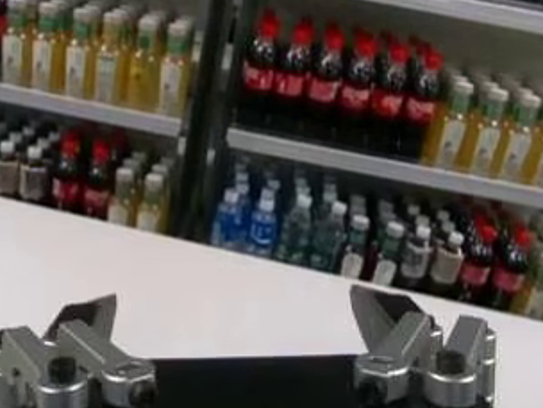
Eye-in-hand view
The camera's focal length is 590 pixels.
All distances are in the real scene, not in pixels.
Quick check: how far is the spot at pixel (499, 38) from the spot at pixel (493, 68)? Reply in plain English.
Measured in 3D, the distance from the spot at pixel (499, 38) to the spot at pixel (493, 68) is 0.08 m.
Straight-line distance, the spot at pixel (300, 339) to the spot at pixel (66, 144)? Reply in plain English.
Taking depth into account, the spot at pixel (300, 339) and the spot at pixel (66, 144) are 1.00 m apart.
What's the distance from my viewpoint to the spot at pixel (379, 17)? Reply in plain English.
Judging by eye, the spot at pixel (379, 17) is 1.47 m from the camera.
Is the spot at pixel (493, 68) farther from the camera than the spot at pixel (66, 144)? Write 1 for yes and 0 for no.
1
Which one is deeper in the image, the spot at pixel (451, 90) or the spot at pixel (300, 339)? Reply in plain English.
For the spot at pixel (300, 339) versus the spot at pixel (451, 90), the deeper object is the spot at pixel (451, 90).
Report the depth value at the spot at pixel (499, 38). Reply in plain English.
The spot at pixel (499, 38) sits 1.51 m from the camera.
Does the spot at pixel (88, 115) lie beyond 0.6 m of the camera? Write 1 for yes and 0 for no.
1
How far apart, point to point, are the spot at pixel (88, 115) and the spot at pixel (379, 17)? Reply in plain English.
The distance separating the spot at pixel (88, 115) and the spot at pixel (379, 17) is roughly 0.75 m.
